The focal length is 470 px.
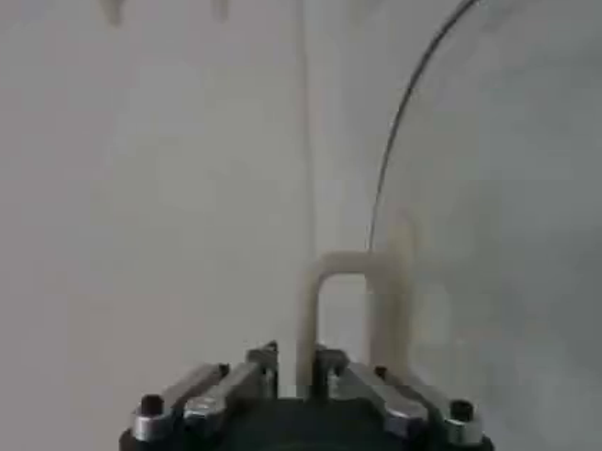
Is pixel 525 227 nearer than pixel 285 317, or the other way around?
pixel 525 227

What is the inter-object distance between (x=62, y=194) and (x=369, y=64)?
370 mm

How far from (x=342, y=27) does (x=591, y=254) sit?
0.346m

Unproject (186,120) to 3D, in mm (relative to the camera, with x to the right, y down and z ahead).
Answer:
(-134, -122, 550)

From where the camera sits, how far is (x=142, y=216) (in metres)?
0.548

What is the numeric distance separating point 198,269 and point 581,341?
42.5 cm

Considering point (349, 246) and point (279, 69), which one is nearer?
point (349, 246)

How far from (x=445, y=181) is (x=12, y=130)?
0.477 m

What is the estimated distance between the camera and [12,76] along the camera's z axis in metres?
0.518

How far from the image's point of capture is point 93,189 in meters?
0.538

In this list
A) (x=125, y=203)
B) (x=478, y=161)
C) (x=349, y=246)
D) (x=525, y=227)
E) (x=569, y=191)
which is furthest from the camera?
(x=125, y=203)

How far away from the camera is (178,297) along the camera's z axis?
0.559m

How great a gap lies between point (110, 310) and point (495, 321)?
17.28 inches

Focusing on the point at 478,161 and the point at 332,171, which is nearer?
the point at 478,161

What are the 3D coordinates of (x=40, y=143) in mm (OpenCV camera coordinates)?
(-299, -94, 527)

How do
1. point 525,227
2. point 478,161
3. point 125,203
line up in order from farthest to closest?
point 125,203 > point 478,161 > point 525,227

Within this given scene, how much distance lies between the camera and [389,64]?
387 mm

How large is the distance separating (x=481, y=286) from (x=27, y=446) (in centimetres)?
56.1

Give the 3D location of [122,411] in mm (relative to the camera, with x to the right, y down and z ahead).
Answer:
(-220, 229, 558)

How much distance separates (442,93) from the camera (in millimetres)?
320

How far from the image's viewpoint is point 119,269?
0.547 metres

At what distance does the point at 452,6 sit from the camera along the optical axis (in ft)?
0.994

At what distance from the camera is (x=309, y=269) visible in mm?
578
